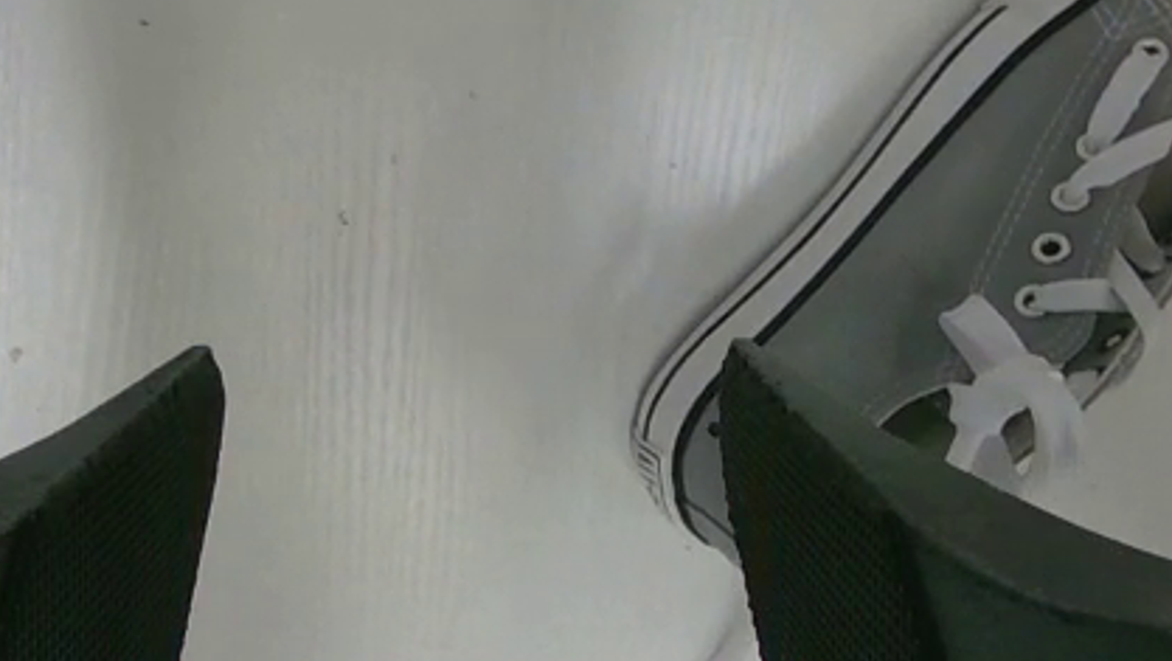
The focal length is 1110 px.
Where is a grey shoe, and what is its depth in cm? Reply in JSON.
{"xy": [979, 279], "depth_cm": 29.6}
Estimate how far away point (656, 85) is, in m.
0.302
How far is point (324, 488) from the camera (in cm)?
29.7
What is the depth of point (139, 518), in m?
0.113
